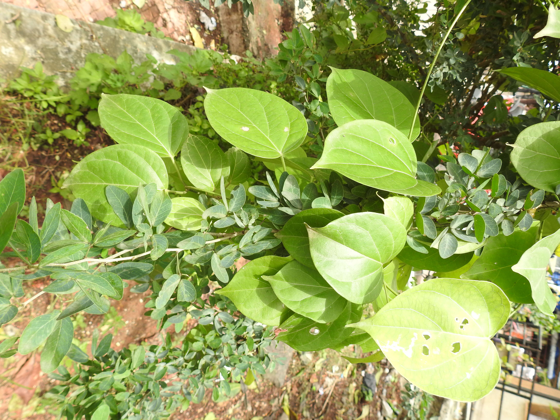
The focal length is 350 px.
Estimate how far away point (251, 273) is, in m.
0.293
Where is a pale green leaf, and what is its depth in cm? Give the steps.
Position in the image: (443, 336)
Edges: (352, 324), (495, 346)
Apparent size = sqrt((495 - 352)^2 + (346 - 324)^2) = 145 px
Physical size ≈ 11.0 cm
Depth = focal length * physical size / apparent size = 350 * 11.0 / 145 = 26.6 cm
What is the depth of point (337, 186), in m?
0.287
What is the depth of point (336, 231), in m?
0.246
